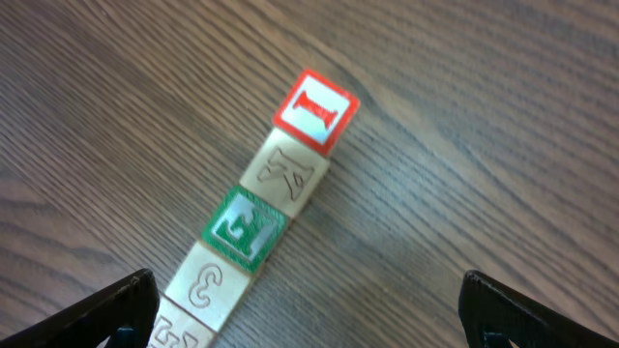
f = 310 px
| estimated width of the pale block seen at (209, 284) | 30 mm. |
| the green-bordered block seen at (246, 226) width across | 30 mm. |
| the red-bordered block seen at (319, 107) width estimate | 29 mm. |
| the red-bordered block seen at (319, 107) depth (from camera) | 139 mm. |
